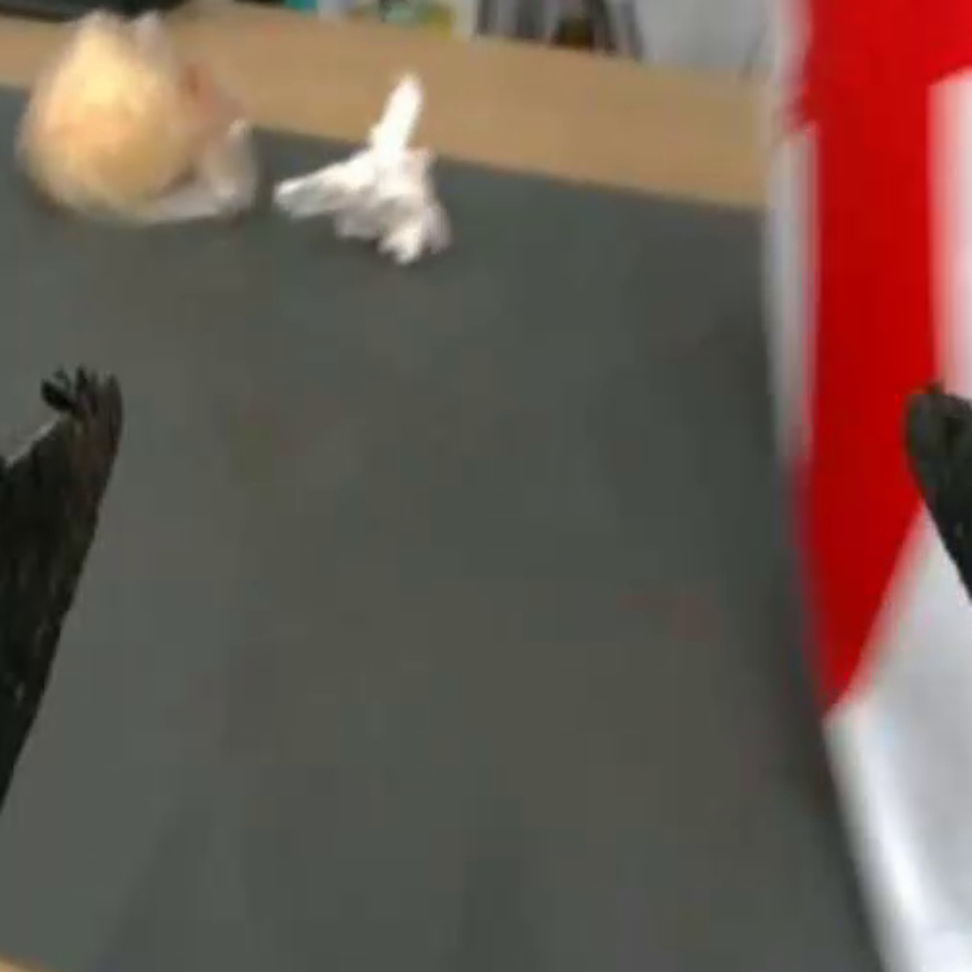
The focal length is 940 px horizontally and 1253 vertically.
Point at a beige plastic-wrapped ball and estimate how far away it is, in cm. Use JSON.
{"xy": [118, 116], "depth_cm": 41.9}
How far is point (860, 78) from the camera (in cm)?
18.2
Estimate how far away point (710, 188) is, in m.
0.515
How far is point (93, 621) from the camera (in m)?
0.249
